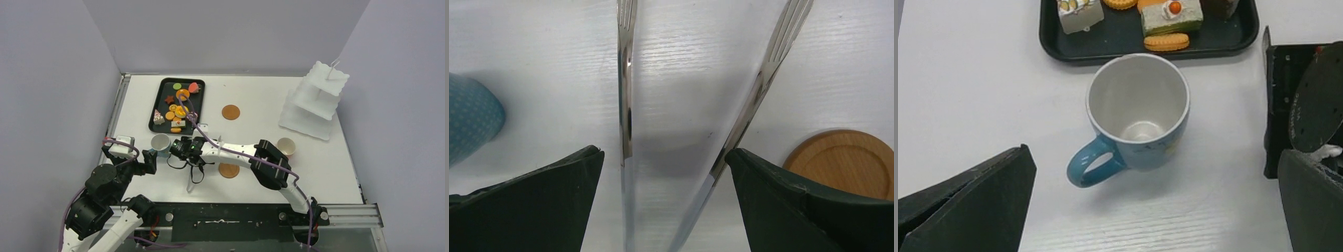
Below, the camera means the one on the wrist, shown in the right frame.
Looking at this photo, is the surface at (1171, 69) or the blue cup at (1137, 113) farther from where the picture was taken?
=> the blue cup at (1137, 113)
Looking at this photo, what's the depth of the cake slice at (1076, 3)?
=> approximately 46.7 centimetres
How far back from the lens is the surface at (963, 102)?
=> approximately 47.5 centimetres
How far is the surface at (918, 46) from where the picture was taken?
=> approximately 51.2 centimetres
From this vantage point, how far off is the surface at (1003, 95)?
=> approximately 47.5 centimetres
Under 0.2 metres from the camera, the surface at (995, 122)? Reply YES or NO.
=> NO
